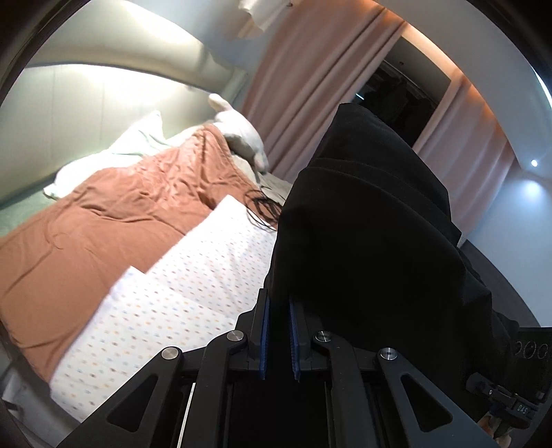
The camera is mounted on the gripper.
Find the depth of the white dotted sheet located at [173, 296]. Use centimeters. Format: JSON
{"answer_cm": 44.5}
Out of the surface at [331, 97] and the orange blanket located at [104, 221], which is closer in? Format: JSON
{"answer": "orange blanket located at [104, 221]"}
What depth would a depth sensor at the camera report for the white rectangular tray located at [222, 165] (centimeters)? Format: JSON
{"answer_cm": null}
